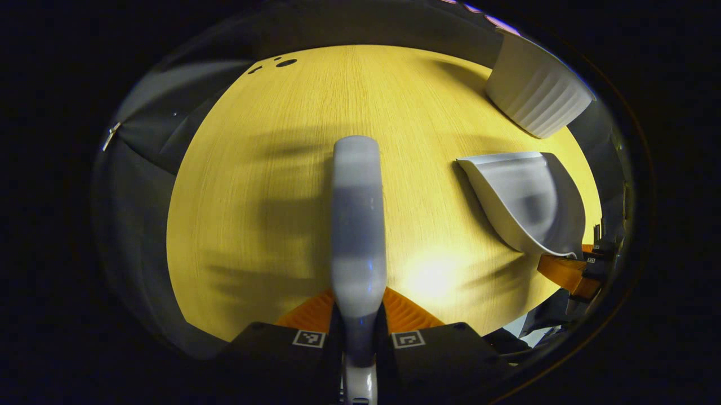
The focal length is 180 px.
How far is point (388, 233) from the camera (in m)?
0.166
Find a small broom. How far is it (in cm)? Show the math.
Location: (357, 225)
Edges: (330, 270), (386, 270)
Span in pixels = 386 - 330 = 56 px
True span ≈ 3.7 cm
Distance = focal length · true span / span in pixels = 180 · 3.7 / 56 = 11.9 cm
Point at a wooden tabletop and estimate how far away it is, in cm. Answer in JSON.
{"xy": [270, 185], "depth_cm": 17.7}
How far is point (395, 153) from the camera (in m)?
0.191
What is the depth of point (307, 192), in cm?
17.5
